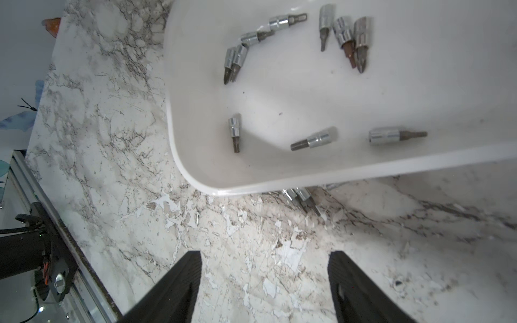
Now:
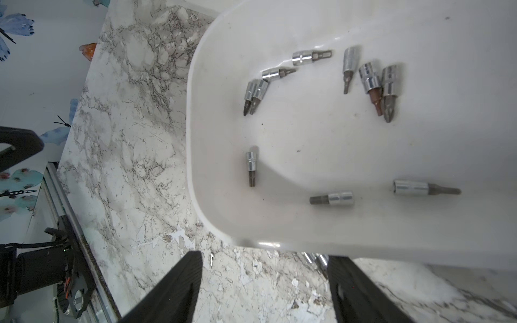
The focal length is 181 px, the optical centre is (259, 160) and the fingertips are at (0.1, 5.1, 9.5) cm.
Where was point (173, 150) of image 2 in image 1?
[153, 117]
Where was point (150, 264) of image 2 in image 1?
[135, 235]
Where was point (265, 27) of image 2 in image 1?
out of view
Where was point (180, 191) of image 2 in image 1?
[162, 157]
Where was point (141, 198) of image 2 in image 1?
[122, 170]
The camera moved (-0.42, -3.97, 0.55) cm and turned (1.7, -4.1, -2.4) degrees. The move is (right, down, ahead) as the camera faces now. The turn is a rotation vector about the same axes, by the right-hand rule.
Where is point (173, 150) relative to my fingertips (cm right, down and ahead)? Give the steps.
Match in image 1: (153, 117)
Lens distortion: small, but non-square pixels can throw off triangulation
Depth by eye: about 25.5 cm
Right of the camera = (x - centre x) * depth / focal length = (173 - 259) * 25.5 / 181 = -12.1 cm
Down from the camera = (y - centre y) * depth / focal length = (150 - 160) * 25.5 / 181 = -1.4 cm
From the fingertips = (right, down, depth) - fingertips = (-12.1, -1.4, 25.5) - (0.1, 5.1, 9.5) = (-12.2, -6.5, 16.0) cm
Between the fingers? no
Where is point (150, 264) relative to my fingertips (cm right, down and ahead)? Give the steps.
Match in image 1: (135, 235)
Lens distortion: small
Corrected for the turn = (135, 235) rotated by (-1.7, 4.1, 2.4) degrees = (149, 233)
Shift in y = 233 - 264 = -31 px
Pixels from centre = 233 - 160 = 73 px
Depth = (focal length * move down - pixels from centre * move ahead) / shift = (181 * (-3.97) - 73 * 0.55) / (-31) = (-718.57 - 40.15) / (-31) = -758.72 / (-31) = 24.5 cm
Right of the camera: about -14.8 cm
Down from the camera: about 13.2 cm
From the fingertips = (right, down, depth) - fingertips = (-14.8, 13.2, 24.5) - (0.1, 5.1, 9.5) = (-14.9, 8.1, 15.0) cm
Between the fingers? no
